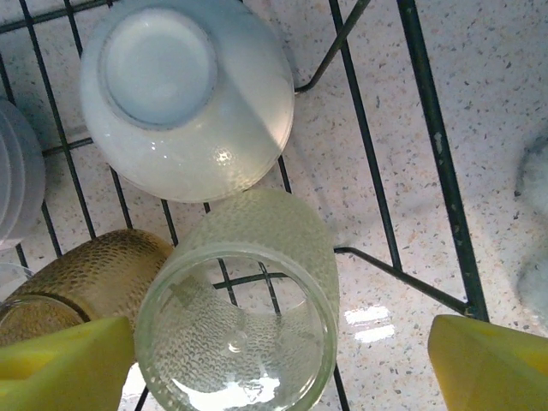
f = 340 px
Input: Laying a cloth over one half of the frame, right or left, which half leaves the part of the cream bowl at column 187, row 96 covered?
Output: Left
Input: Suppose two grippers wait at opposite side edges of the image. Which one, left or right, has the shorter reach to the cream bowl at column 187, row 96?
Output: Left
